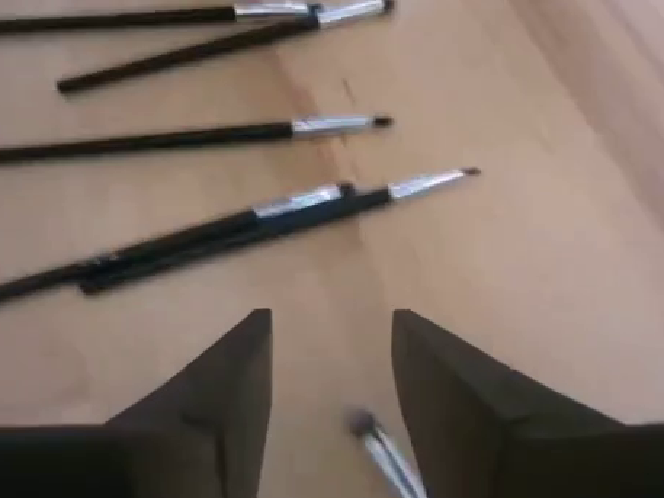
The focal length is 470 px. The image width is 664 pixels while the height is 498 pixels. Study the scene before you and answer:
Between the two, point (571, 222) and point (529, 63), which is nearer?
point (571, 222)

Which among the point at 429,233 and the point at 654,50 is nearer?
the point at 429,233

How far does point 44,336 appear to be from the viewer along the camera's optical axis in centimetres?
13.0

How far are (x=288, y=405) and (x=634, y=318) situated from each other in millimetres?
121

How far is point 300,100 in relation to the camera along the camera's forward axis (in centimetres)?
18.0

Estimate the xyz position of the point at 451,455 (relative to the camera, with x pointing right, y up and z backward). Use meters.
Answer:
(0.019, -0.033, -0.078)

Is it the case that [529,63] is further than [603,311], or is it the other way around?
[529,63]

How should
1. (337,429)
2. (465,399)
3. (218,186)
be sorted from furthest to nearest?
(218,186), (337,429), (465,399)

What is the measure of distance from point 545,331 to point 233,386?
0.125 m

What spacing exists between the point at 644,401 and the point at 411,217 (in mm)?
93

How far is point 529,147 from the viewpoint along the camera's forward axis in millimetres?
190

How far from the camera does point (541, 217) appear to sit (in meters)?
0.177

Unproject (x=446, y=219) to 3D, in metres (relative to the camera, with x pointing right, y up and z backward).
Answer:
(0.040, 0.010, -0.170)

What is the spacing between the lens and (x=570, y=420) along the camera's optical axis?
0.063 meters

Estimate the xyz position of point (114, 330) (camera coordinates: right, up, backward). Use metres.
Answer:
(-0.065, -0.024, -0.134)

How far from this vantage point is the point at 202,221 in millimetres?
153

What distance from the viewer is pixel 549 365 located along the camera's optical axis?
155mm

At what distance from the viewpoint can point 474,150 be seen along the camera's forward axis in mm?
184

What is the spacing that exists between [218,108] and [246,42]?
0.110 ft

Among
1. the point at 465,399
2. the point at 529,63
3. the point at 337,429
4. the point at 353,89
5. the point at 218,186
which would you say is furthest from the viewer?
the point at 529,63

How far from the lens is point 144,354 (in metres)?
0.133

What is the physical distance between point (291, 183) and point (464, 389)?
107mm

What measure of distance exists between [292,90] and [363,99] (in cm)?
2.8
